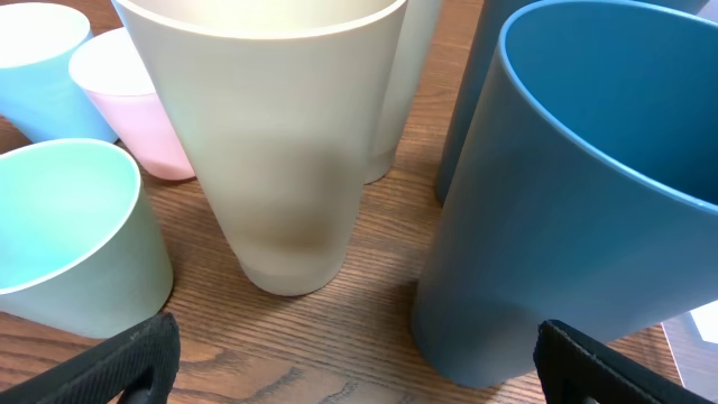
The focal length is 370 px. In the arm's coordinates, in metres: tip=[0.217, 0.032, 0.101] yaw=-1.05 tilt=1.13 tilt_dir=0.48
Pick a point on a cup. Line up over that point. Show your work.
Cup: pixel (85, 274)
Where the gripper would land: below the image
Offset right in the image ≈ -0.100 m
Offset up in the image ≈ 0.030 m
Image right, in the arm's axes = (cos(yaw), sin(yaw)) = (cos(-1.05), sin(-1.05)) = (0.498, -0.867)
Image up, in the arm's axes = (-sin(yaw), cos(yaw)) = (0.867, 0.498)
Move = offset right × image right + offset up × image up = -0.100 × (0.498, -0.867) + 0.030 × (0.867, 0.498) = (-0.024, 0.102) m
Goal = tip + move = (0.217, 0.032) + (-0.024, 0.102) = (0.193, 0.134) m
Distance to move = √((-0.024)² + 0.102²) = 0.105 m
Lined up already (within 0.02 m)? 0.105 ≥ 0.02, so no
